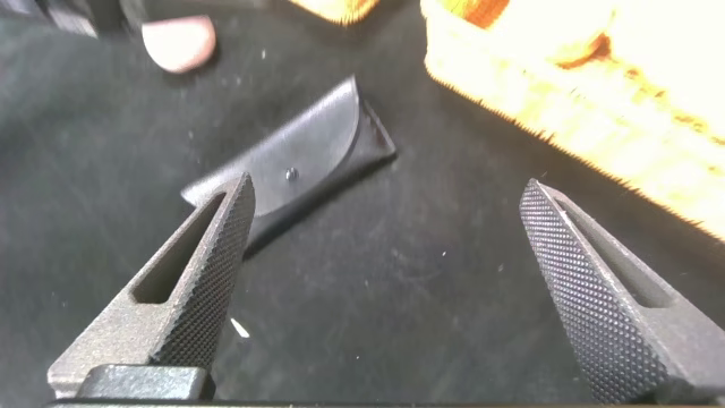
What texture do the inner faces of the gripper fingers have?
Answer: A grid of small raised bumps
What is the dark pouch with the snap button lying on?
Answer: A dark, speckled surface
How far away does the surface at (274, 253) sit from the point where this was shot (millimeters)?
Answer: 298 millimeters
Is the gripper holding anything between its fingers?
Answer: No, there is nothing gripped between the fingers.
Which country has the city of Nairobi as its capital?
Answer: Nairobi is the capital of Kenya.
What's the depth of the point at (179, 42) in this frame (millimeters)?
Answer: 358 millimeters
